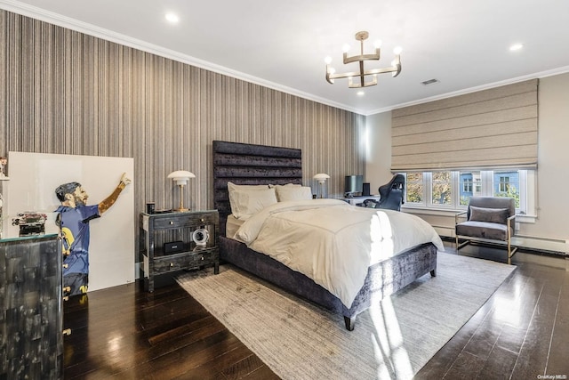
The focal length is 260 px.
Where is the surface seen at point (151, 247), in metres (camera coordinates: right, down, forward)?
(-1.48, 0.65, 2.87)

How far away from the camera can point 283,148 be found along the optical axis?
15.6ft

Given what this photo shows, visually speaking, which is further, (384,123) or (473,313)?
(384,123)

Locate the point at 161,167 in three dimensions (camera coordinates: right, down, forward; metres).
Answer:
(-1.64, -0.30, 3.42)

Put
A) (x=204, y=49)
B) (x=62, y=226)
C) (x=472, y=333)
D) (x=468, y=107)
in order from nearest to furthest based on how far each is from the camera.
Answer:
(x=472, y=333), (x=62, y=226), (x=204, y=49), (x=468, y=107)

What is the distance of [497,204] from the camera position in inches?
175

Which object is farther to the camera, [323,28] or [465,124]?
[465,124]

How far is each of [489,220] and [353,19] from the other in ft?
12.9

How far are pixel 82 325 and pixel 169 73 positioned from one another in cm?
303

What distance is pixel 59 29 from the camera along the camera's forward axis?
2762 mm

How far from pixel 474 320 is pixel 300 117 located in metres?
4.11

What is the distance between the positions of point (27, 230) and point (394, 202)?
496 centimetres

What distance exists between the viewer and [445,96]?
5.19m

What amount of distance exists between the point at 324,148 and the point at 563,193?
3983mm

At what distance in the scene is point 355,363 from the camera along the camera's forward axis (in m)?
1.70

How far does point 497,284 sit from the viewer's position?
298cm

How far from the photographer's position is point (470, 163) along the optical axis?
4.91 metres

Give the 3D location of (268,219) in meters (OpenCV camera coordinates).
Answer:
(-0.19, 0.34, 3.00)

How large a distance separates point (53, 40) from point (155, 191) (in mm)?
1891

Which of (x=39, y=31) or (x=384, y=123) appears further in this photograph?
(x=384, y=123)

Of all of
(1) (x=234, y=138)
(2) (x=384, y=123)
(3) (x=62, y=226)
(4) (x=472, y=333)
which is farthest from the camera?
(2) (x=384, y=123)

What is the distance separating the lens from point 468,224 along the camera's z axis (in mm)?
4242

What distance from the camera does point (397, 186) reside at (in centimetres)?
489
